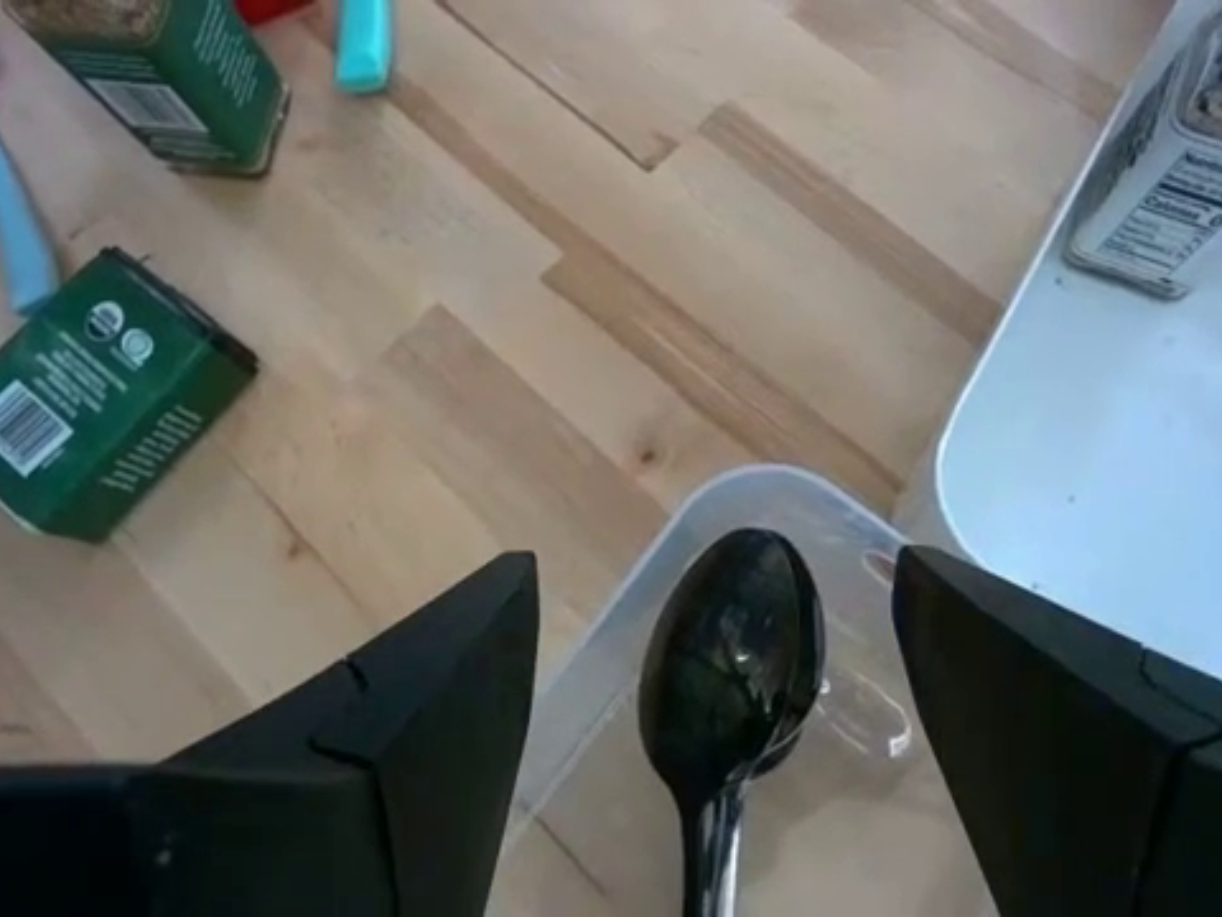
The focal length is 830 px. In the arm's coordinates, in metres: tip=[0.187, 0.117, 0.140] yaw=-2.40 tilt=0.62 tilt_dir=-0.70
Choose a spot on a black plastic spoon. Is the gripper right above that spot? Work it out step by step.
Black plastic spoon: pixel (731, 655)
Where the gripper would land: (736, 628)
Gap right in the picture: about 0.000 m
Gap up in the picture: about -0.006 m
Picture right, in the arm's axes = (cos(yaw), sin(yaw)) = (cos(-2.40), sin(-2.40)) = (-0.737, -0.675)
Picture up, in the arm's axes = (-sin(yaw), cos(yaw)) = (0.675, -0.737)
Move = gap right * picture right + gap up * picture up = 0.000 * (-0.737, -0.675) + (-0.006) * (0.675, -0.737) = (-0.004, 0.004) m
Goal = tip + move = (0.187, 0.117) + (-0.004, 0.004) = (0.183, 0.121) m
Distance to move = sqrt((-0.004)^2 + 0.004^2) = 0.006 m
Lined up (within 0.02 m)? 0.006 < 0.02, so yes
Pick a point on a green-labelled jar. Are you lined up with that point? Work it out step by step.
Green-labelled jar: pixel (148, 62)
Where the gripper would land: (736, 628)
Gap right in the picture: about -0.174 m
Gap up in the picture: about 0.167 m
Picture right, in the arm's axes = (cos(yaw), sin(yaw)) = (cos(-2.40), sin(-2.40)) = (-0.737, -0.675)
Picture up, in the arm's axes = (-sin(yaw), cos(yaw)) = (0.675, -0.737)
Move = gap right * picture right + gap up * picture up = -0.174 * (-0.737, -0.675) + 0.167 * (0.675, -0.737) = (0.241, -0.006) m
Goal = tip + move = (0.187, 0.117) + (0.241, -0.006) = (0.428, 0.111) m
Distance to move = sqrt(0.241^2 + (-0.006)^2) = 0.241 m
Lined up (within 0.02 m)? 0.241 >= 0.02, so no
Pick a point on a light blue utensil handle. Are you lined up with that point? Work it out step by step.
Light blue utensil handle: pixel (14, 217)
Where the gripper would land: (736, 628)
Gap right in the picture: about -0.261 m
Gap up in the picture: about 0.149 m
Picture right, in the arm's axes = (cos(yaw), sin(yaw)) = (cos(-2.40), sin(-2.40)) = (-0.737, -0.675)
Picture up, in the arm's axes = (-sin(yaw), cos(yaw)) = (0.675, -0.737)
Move = gap right * picture right + gap up * picture up = -0.261 * (-0.737, -0.675) + 0.149 * (0.675, -0.737) = (0.293, 0.066) m
Goal = tip + move = (0.187, 0.117) + (0.293, 0.066) = (0.480, 0.183) m
Distance to move = sqrt(0.293^2 + 0.066^2) = 0.300 m
Lined up (within 0.02 m)? 0.300 >= 0.02, so no
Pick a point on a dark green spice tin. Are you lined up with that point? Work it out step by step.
Dark green spice tin: pixel (87, 396)
Where the gripper would land: (736, 628)
Gap right in the picture: about -0.200 m
Gap up in the picture: about 0.072 m
Picture right, in the arm's axes = (cos(yaw), sin(yaw)) = (cos(-2.40), sin(-2.40)) = (-0.737, -0.675)
Picture up, in the arm's axes = (-sin(yaw), cos(yaw)) = (0.675, -0.737)
Move = gap right * picture right + gap up * picture up = -0.200 * (-0.737, -0.675) + 0.072 * (0.675, -0.737) = (0.196, 0.082) m
Goal = tip + move = (0.187, 0.117) + (0.196, 0.082) = (0.383, 0.199) m
Distance to move = sqrt(0.196^2 + 0.082^2) = 0.212 m
Lined up (within 0.02 m)? 0.212 >= 0.02, so no
